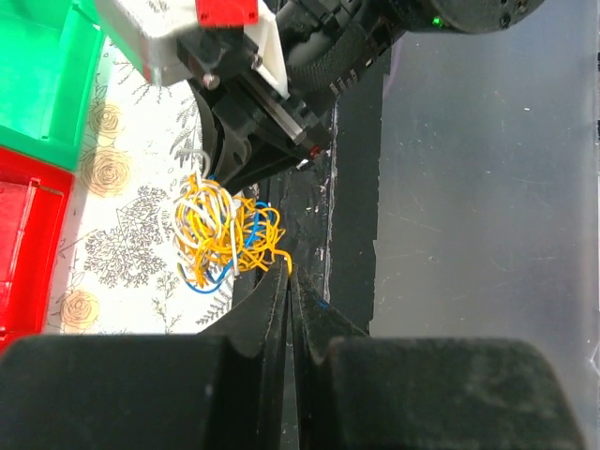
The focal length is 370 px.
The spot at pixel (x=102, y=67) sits 287mm from the camera.
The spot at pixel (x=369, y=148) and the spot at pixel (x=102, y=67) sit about 251mm from each other.
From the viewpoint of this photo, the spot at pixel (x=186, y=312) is 300mm away.
